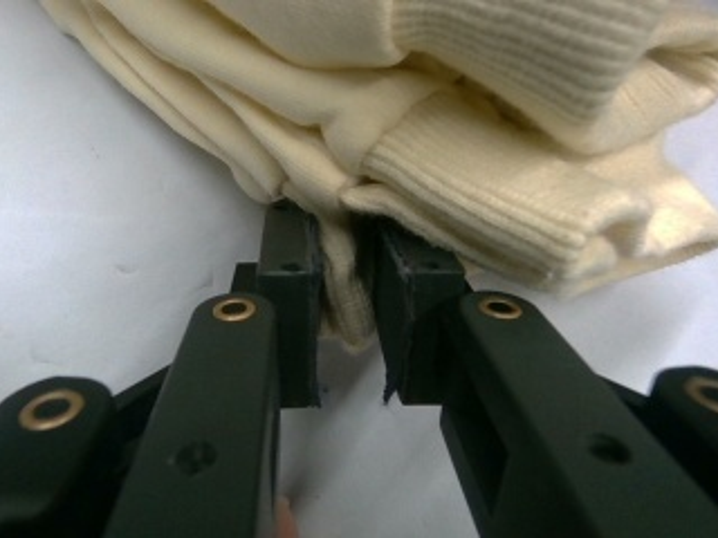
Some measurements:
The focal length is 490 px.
Which object has the greater depth, point (494, 72) or point (120, 193)? Answer: point (120, 193)
Straight-line distance, point (120, 193) to point (295, 415)? Answer: 0.065 m
Determine the distance from point (360, 113) to point (564, 189). Answer: 0.032 m
Tell me the distance between the camera and point (360, 113). Answer: 0.076 m
